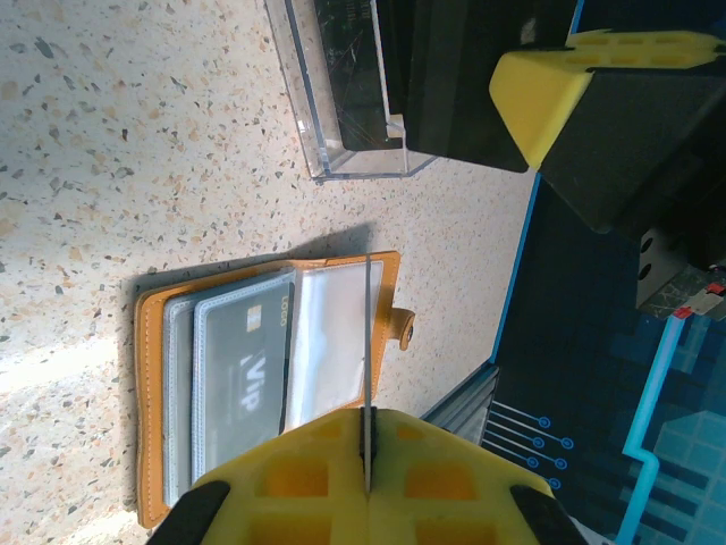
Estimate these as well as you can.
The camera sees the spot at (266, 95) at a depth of 0.183 meters.
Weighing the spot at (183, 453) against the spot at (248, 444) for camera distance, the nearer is the spot at (183, 453).
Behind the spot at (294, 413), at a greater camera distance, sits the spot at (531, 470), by 0.460 meters.
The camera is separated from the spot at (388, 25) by 0.174 meters.
